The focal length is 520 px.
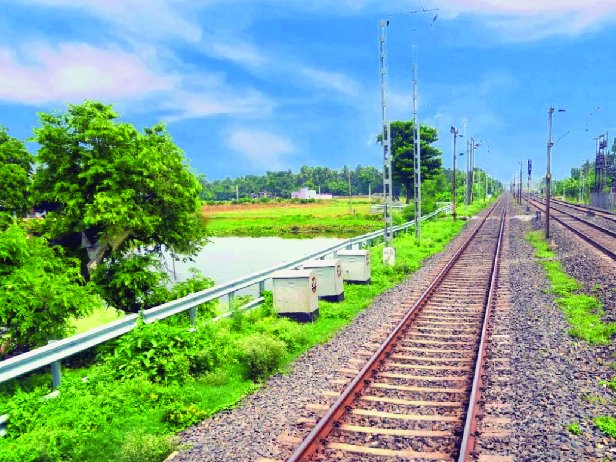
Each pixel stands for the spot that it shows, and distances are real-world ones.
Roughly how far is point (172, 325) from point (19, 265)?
3.28 m

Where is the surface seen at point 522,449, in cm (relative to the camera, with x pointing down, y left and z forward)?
(252, -247, 601)

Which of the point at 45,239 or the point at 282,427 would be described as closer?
the point at 282,427

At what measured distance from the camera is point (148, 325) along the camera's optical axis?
8.98m

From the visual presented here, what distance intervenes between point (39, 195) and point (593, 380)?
13.4 meters

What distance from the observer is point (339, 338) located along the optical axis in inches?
435

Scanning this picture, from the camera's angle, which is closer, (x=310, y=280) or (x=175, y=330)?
(x=175, y=330)

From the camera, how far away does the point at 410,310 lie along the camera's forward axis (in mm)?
12657

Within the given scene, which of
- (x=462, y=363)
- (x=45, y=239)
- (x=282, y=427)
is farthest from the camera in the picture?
(x=45, y=239)

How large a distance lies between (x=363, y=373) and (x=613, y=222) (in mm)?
41359

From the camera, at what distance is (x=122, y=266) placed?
13.7m

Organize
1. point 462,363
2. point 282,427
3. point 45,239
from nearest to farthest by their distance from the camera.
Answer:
1. point 282,427
2. point 462,363
3. point 45,239

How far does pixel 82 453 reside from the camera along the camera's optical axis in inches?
231

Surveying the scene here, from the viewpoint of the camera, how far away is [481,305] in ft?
45.2

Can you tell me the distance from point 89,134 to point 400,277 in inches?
449

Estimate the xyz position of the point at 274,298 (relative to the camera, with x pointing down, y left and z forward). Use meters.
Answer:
(1.63, 0.81, 12.46)

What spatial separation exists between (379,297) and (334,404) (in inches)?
345

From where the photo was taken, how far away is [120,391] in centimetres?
740

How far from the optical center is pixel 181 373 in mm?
8366

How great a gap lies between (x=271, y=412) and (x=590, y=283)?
1314 centimetres

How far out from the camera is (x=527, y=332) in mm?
11104

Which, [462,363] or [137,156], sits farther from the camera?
[137,156]

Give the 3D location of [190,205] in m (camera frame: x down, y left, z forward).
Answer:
(-0.72, 3.36, 14.68)
